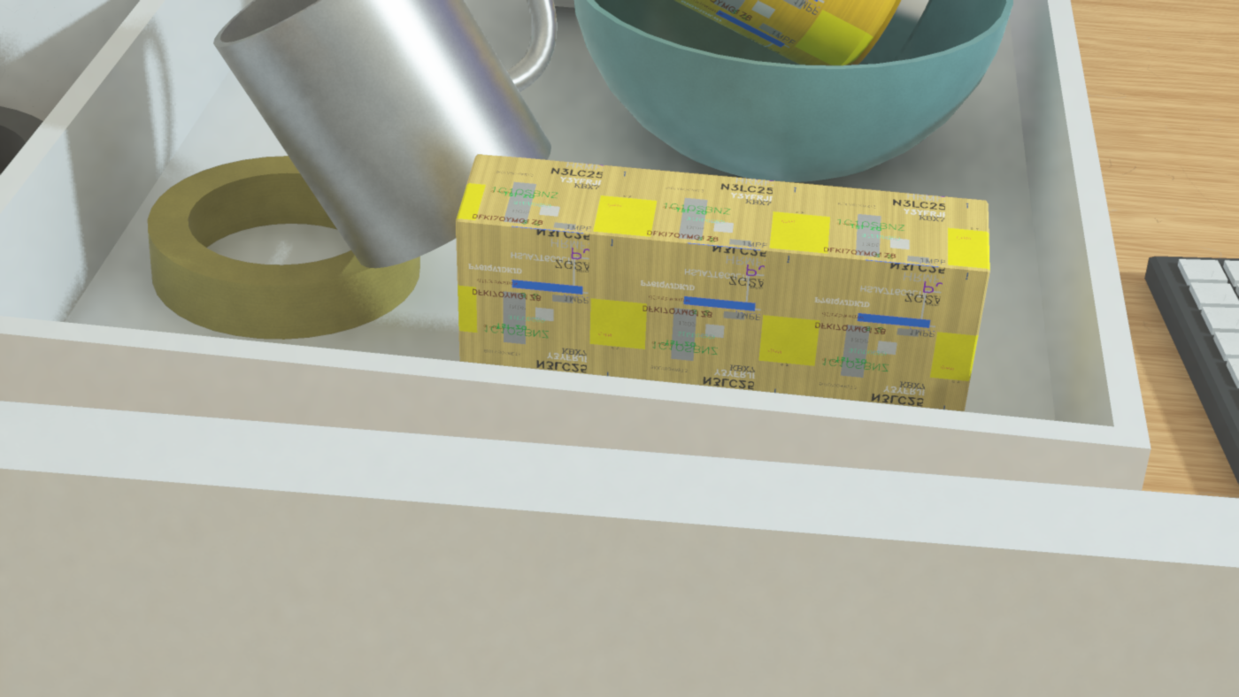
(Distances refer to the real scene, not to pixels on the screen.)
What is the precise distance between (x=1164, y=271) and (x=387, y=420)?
357mm

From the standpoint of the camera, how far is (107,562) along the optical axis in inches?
14.38

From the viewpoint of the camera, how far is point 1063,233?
80.6 cm

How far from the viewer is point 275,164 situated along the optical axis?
870mm

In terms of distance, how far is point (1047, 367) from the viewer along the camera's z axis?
808 millimetres

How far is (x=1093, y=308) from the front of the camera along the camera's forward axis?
71.1 cm

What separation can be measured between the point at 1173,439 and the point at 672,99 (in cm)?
25.0

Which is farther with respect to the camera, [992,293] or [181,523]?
[992,293]

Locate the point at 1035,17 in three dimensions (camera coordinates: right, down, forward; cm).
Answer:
(19.5, -15.5, 97.5)

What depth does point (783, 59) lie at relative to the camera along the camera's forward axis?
1.009 meters

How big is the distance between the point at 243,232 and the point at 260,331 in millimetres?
85

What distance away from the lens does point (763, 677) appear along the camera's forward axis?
1.209 feet

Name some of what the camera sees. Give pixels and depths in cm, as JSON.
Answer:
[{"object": "box", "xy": [721, 281], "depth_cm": 70.2}]

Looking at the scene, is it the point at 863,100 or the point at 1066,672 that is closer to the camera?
the point at 1066,672

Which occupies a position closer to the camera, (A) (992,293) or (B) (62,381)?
(B) (62,381)

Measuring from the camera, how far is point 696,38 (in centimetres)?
100.3

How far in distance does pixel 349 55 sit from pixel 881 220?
0.641 feet

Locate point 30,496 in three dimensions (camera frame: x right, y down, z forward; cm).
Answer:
(-10.1, 2.6, 35.9)
